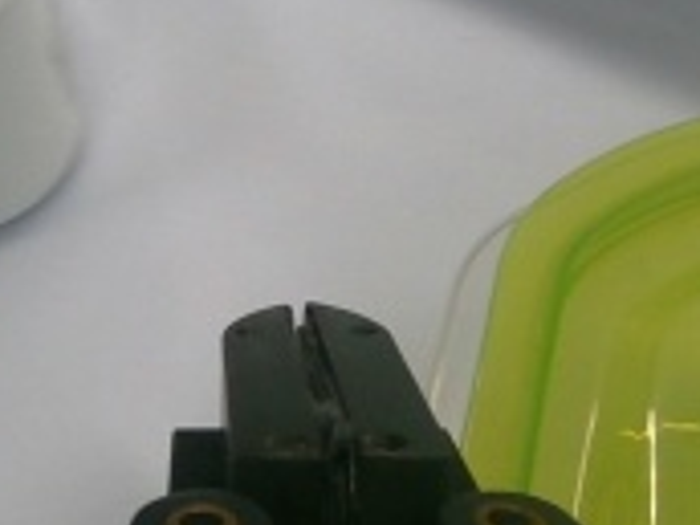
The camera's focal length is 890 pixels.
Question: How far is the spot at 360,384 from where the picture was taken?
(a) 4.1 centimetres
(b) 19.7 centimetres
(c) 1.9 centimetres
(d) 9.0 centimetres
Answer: d

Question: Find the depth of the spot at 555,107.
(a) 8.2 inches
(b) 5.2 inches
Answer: a

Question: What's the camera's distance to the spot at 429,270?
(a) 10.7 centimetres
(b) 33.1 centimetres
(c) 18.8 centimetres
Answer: c

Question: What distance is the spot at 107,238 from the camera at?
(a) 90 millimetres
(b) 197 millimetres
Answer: b

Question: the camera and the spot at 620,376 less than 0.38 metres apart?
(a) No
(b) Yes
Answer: b

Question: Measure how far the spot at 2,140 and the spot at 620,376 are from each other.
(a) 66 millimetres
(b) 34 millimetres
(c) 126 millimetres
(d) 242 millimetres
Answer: c

